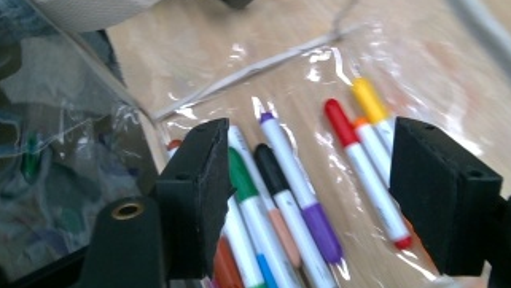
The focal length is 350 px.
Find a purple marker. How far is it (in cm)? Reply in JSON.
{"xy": [315, 218], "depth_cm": 26.7}
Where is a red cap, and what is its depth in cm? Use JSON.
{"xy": [335, 112], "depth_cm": 30.0}
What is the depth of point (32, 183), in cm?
31.7
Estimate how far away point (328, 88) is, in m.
0.322
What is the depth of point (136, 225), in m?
0.063
